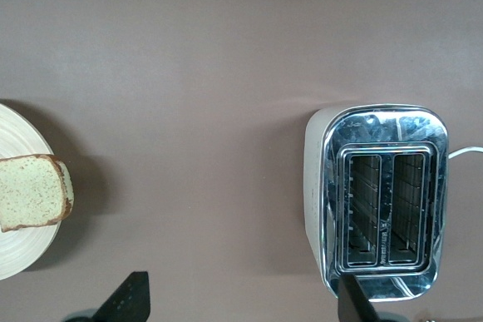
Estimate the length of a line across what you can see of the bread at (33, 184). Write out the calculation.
True size ≈ 11.6 cm
Edge pixels: (29, 155), (39, 225)
Size in the image = √((39 - 29)² + (225 - 155)²) = 71 px
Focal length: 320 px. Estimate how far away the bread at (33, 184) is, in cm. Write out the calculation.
Distance = focal length × true size / size in the image = 320 × 11.6 / 71 = 52.3 cm
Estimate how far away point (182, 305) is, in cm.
59.9
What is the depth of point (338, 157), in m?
0.37
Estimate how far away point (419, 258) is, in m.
0.40
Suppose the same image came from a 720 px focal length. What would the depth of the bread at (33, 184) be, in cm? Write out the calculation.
Distance = focal length × true size / size in the image = 720 × 11.6 / 71 = 117.6 cm
